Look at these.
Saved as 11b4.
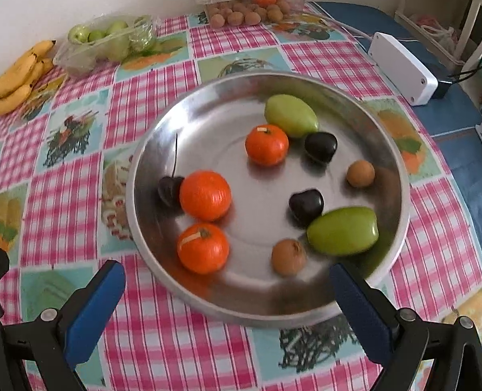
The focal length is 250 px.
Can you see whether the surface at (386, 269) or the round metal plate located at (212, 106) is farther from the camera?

round metal plate located at (212, 106)

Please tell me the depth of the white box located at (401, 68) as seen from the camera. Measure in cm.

23.8

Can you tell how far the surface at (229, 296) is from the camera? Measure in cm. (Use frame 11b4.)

16.0

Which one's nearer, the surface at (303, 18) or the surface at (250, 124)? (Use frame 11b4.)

surface at (250, 124)

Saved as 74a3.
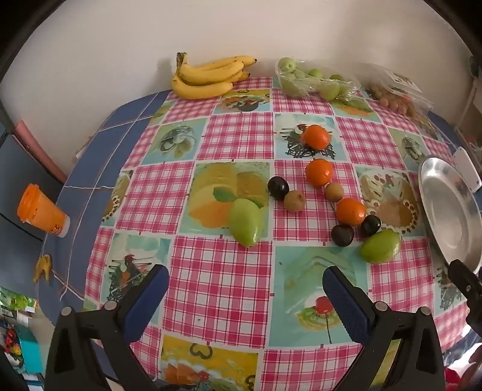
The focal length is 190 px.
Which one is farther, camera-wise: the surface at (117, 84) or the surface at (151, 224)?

surface at (117, 84)

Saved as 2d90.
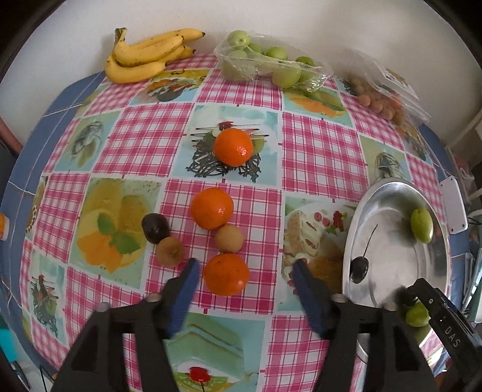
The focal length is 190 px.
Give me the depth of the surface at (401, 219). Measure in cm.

18.8

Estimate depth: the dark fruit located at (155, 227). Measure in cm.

14.6

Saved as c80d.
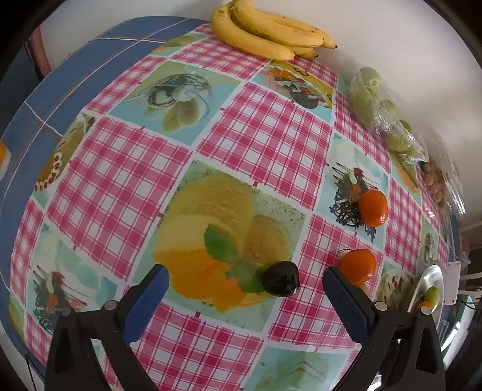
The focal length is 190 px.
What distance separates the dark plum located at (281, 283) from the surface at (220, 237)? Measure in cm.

5.8

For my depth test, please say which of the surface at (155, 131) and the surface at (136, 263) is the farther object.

surface at (155, 131)

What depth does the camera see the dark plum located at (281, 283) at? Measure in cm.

12.7

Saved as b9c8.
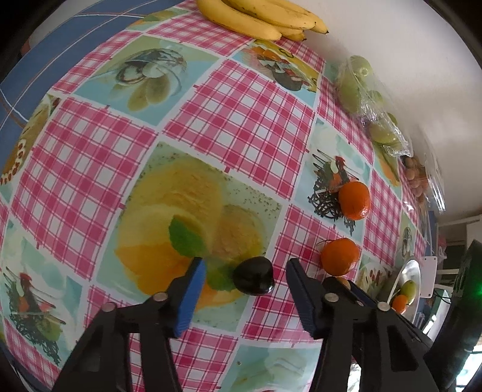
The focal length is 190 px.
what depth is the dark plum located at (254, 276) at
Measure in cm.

11.9

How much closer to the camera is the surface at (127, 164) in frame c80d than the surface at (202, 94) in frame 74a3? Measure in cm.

22.4

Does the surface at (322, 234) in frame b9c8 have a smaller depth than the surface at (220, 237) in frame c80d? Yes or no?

No

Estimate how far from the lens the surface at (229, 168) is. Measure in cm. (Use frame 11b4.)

22.1

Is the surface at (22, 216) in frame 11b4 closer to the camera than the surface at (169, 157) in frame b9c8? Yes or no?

No

